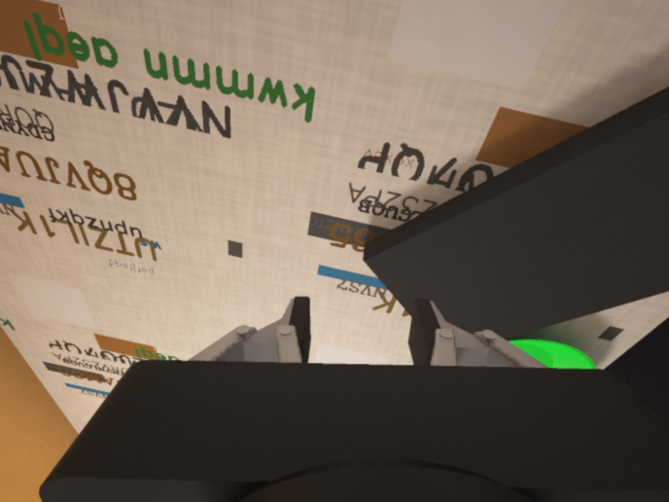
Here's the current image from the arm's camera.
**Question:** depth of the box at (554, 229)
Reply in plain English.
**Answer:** The camera depth at the box at (554, 229) is 233 millimeters.

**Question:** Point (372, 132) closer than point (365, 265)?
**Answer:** Yep

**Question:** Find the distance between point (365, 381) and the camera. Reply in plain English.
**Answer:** Relative to the camera, point (365, 381) sits at a depth of 82 millimeters.

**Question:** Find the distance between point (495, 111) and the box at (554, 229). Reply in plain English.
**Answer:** distance from point (495, 111) to the box at (554, 229) is roughly 93 millimeters

